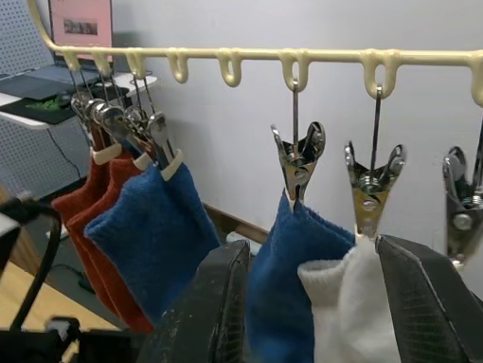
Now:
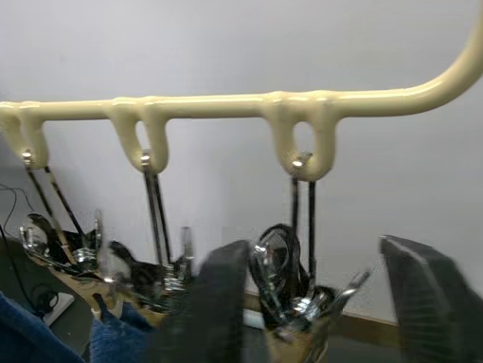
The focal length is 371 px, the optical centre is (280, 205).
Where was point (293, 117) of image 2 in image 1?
moved
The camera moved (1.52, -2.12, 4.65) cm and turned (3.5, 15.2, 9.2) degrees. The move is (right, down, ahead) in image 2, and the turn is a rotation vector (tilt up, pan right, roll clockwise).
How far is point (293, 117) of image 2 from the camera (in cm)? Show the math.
Same point in image 1: it moved, so can't triangulate
Depth ~ 13.7 cm
